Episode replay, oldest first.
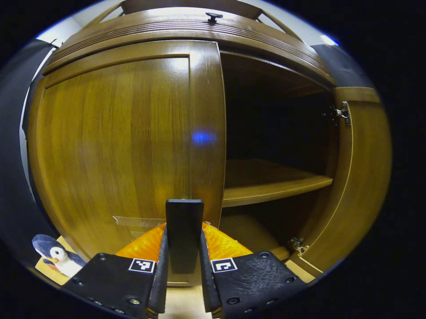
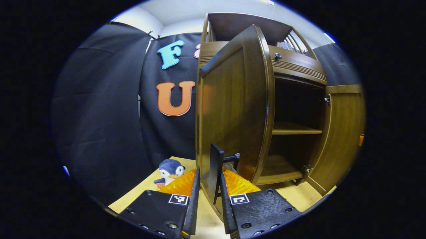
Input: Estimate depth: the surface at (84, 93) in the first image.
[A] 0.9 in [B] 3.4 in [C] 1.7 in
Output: B
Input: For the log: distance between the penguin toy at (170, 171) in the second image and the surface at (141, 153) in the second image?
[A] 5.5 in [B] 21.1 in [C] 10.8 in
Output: B
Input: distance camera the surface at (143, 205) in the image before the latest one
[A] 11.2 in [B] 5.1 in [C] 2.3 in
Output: B
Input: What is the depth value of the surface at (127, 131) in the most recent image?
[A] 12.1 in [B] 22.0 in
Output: B
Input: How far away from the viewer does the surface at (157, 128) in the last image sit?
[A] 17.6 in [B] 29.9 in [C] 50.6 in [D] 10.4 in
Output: B
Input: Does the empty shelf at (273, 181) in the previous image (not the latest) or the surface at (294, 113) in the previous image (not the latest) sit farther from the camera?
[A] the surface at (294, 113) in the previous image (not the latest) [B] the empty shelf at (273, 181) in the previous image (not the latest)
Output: A
